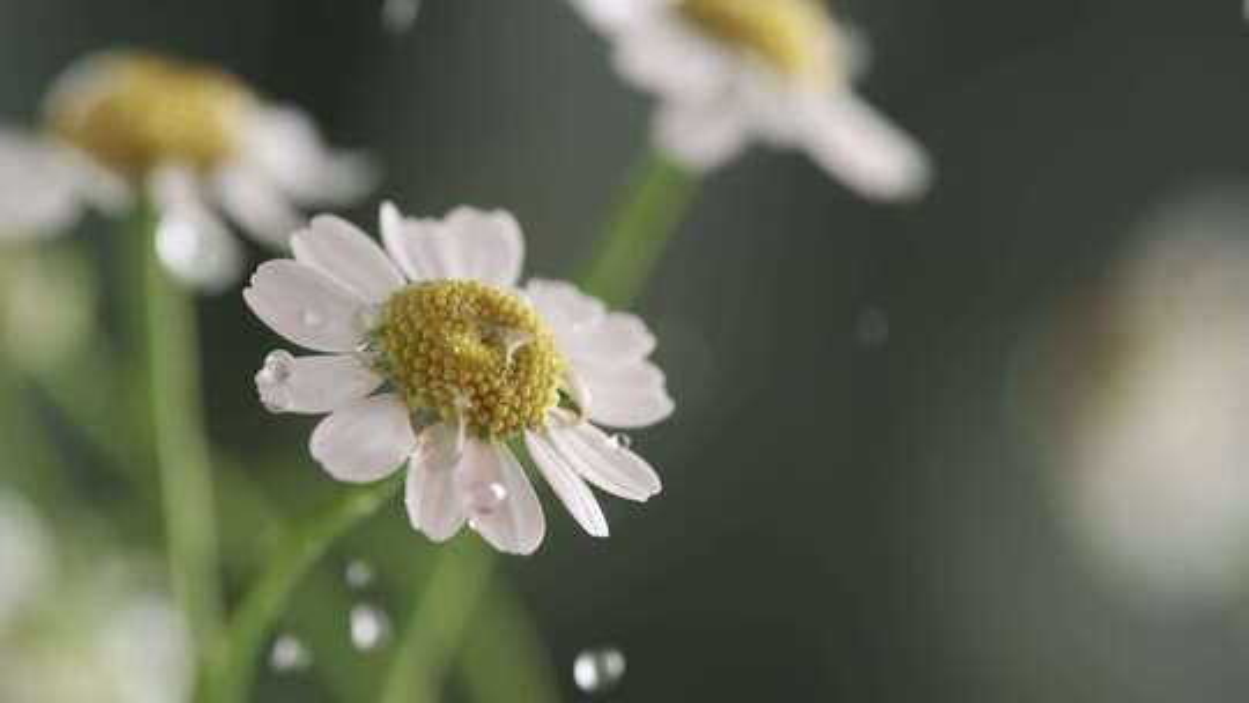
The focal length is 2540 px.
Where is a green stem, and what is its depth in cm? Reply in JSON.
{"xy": [179, 445], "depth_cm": 12.2}
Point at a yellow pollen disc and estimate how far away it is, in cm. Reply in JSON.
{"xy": [149, 109], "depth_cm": 12.6}
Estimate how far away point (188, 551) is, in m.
0.120
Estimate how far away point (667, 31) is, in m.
0.129
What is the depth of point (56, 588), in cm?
15.3
